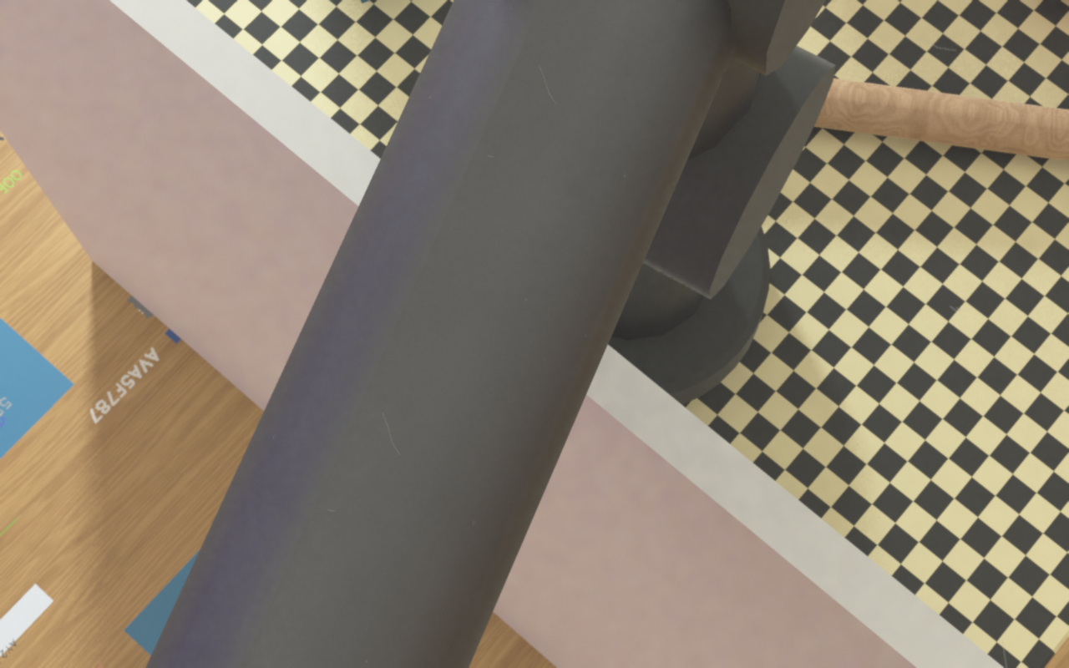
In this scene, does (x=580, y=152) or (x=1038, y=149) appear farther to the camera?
(x=1038, y=149)

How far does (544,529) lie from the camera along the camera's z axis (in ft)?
3.104

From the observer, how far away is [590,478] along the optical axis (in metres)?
0.760

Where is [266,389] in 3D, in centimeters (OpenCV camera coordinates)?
(-20.8, 4.3, 135.9)

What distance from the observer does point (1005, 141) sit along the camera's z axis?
867 millimetres

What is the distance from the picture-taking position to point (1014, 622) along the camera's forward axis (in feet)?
2.663

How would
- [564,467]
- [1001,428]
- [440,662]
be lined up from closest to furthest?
[440,662], [564,467], [1001,428]

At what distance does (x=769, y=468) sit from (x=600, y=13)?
424 mm

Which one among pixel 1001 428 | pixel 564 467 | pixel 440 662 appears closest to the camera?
pixel 440 662

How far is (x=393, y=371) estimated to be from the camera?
433 millimetres

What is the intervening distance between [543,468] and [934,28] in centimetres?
53.3

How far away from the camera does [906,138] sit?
87.9 centimetres

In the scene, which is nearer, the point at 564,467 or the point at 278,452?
the point at 278,452

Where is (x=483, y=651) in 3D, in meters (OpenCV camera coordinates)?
(-0.041, 0.259, 1.431)

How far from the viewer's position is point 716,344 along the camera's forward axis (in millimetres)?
819

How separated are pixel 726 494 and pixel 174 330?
952 mm

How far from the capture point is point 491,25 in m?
0.455

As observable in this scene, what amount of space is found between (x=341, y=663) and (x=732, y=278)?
44.3 centimetres

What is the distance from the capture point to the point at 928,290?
0.863 metres

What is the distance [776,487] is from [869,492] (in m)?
0.209

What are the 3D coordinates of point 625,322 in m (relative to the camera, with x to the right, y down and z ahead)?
(0.041, -0.005, 0.798)

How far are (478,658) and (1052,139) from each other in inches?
28.94
